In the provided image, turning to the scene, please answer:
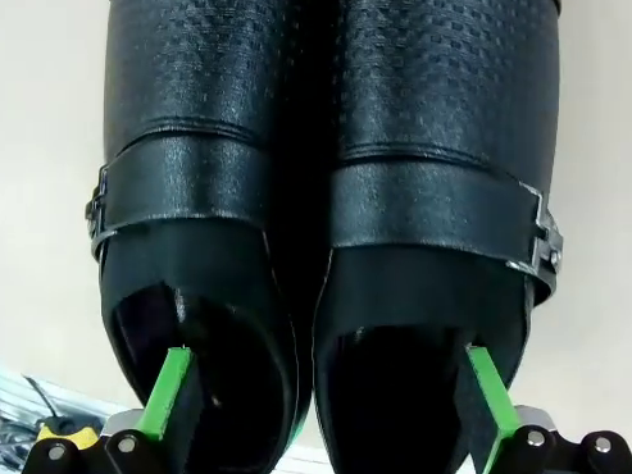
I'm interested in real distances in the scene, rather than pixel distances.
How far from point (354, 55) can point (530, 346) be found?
0.18m

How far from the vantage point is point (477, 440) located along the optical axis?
0.346 feet

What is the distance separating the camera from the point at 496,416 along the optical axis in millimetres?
97

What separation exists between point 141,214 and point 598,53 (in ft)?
0.60

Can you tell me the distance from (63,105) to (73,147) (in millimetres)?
22

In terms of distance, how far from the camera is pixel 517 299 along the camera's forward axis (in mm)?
119

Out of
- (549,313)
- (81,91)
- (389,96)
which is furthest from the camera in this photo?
(549,313)

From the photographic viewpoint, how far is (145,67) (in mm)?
121

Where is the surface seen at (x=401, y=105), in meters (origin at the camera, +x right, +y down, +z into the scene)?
(0.022, -0.033, 0.113)

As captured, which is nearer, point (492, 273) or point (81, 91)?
point (492, 273)

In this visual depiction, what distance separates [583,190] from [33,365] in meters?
0.36

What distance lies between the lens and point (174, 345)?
0.418 ft

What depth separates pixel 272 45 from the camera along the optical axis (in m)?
0.12

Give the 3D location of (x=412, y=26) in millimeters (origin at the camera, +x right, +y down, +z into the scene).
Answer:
(25, -55, 112)

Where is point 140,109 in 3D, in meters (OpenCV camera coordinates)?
(-0.050, -0.036, 0.122)

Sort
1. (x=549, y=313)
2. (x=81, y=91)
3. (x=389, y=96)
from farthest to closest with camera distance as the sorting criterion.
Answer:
(x=549, y=313) > (x=81, y=91) > (x=389, y=96)

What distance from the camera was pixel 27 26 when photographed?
180mm

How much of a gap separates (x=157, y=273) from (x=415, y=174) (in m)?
0.07

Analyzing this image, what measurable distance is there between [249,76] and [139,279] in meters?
0.06

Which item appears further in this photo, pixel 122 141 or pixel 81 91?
pixel 81 91

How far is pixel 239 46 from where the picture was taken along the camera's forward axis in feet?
0.39

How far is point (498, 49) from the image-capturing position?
113 millimetres

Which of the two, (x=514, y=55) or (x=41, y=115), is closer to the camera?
(x=514, y=55)
